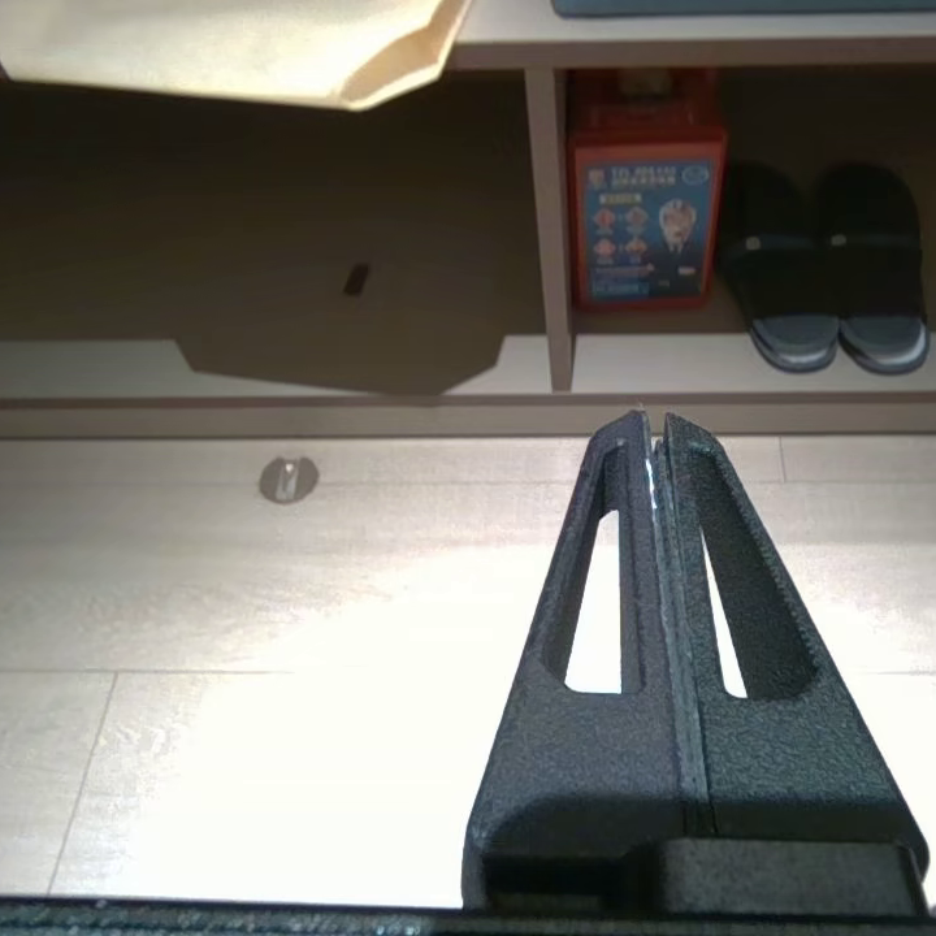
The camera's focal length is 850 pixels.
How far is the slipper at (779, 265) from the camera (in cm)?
85.8
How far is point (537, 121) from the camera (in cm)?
56.4
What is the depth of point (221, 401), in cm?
82.3
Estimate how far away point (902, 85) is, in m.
1.032
